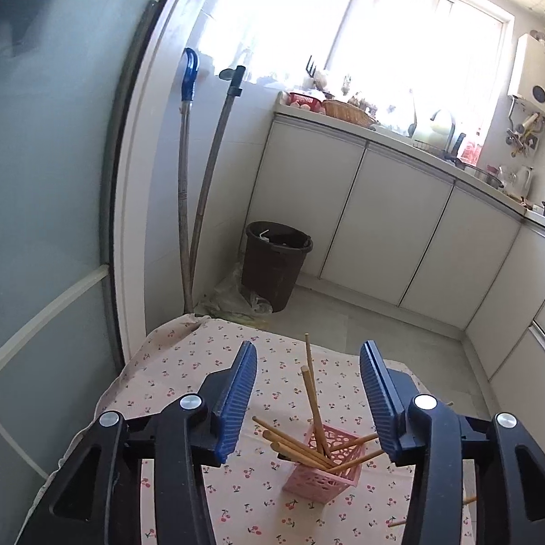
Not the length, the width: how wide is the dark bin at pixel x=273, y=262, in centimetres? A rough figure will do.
approximately 21 cm
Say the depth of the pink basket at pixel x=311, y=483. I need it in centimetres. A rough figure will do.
approximately 28 cm
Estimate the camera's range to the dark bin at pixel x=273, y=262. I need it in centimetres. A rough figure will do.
approximately 99 cm
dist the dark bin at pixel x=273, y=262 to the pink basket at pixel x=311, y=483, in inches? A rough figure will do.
approximately 31 in
